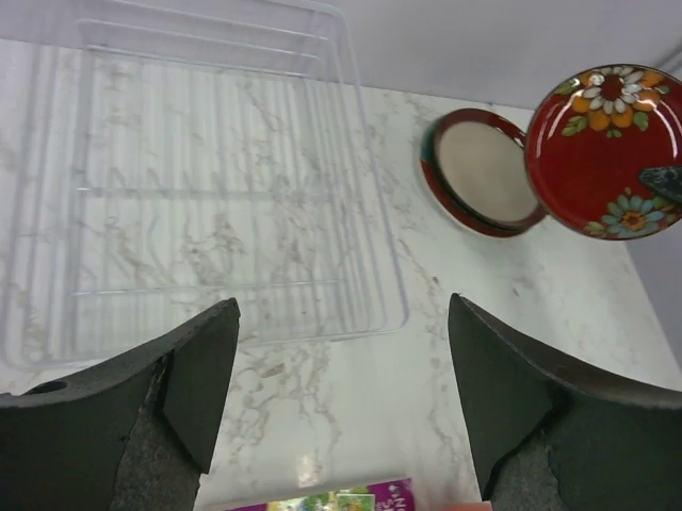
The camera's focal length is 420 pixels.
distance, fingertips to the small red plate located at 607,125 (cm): 37.8
